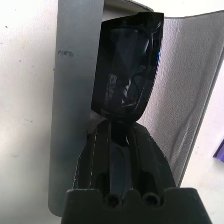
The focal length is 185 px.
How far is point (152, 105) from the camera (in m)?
0.154
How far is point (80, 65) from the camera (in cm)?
9.9
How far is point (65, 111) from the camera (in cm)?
10.6
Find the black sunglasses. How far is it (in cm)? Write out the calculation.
Position in the image: (128, 70)
Endpoints: (120, 120), (134, 15)
Span in pixels = √((134 - 120)² + (120 - 15)²) = 106 px
Actual span ≈ 6.3 cm
Distance from the camera = focal length × actual span / span in pixels = 185 × 6.3 / 106 = 11.0 cm
